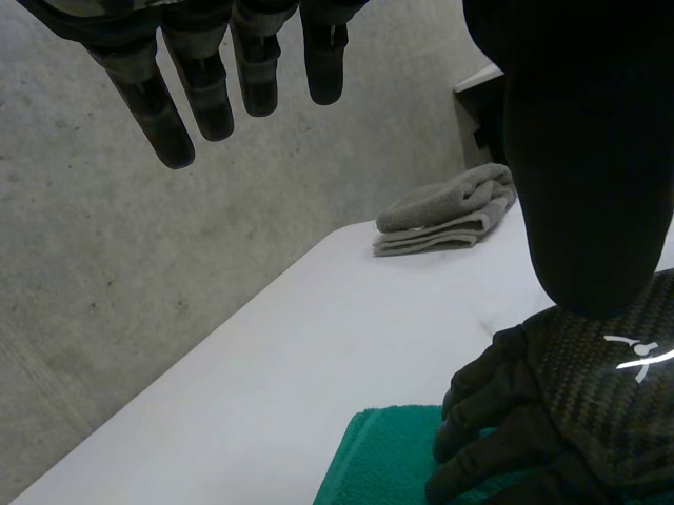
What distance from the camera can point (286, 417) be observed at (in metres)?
0.42

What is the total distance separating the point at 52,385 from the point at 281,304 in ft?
1.13

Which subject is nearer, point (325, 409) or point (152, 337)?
point (325, 409)

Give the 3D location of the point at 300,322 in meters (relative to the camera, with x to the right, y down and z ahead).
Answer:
(-0.055, 0.098, 0.611)

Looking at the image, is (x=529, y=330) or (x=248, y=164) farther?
(x=248, y=164)

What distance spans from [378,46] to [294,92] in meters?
0.45

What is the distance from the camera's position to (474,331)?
1.365 ft

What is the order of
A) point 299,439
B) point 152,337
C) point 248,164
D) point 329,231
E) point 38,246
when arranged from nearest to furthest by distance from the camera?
point 299,439, point 38,246, point 152,337, point 248,164, point 329,231

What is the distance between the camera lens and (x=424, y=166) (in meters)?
1.41

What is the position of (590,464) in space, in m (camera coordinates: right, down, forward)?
(0.098, 0.081, 0.159)

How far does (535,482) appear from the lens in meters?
0.17

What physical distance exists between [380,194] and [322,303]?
2.050 ft

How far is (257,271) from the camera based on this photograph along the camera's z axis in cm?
83.6

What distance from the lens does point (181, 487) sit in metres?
0.39

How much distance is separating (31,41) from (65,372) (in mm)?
471

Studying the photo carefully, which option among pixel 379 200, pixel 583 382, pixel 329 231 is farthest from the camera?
pixel 379 200

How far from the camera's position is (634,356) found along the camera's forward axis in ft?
0.55

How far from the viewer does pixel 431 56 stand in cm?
154.4

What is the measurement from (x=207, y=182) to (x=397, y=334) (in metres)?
0.49

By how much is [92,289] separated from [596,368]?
2.103ft

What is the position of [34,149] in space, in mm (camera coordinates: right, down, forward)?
(-423, -148, 570)

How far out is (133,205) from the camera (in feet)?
2.18

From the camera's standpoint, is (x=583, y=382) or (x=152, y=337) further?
(x=152, y=337)
